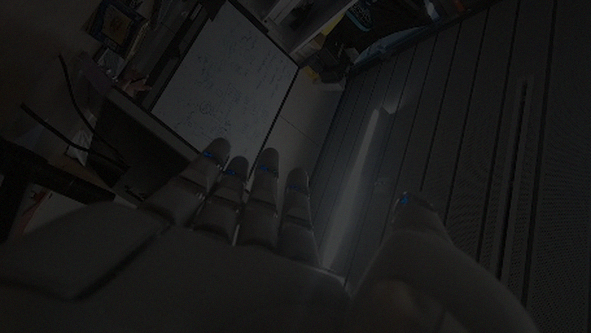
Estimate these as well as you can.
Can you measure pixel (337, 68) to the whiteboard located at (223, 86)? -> 0.95 m.
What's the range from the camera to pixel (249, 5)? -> 2.17 m.
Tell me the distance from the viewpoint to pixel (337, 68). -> 2.39 m.
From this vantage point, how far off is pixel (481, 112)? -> 1.56 m.
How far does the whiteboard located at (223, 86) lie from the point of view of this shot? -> 2.01 m.
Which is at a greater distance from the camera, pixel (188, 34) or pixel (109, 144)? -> Pixel (188, 34).
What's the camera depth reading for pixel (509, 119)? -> 1.42 m.
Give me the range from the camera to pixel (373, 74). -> 2.58 m.
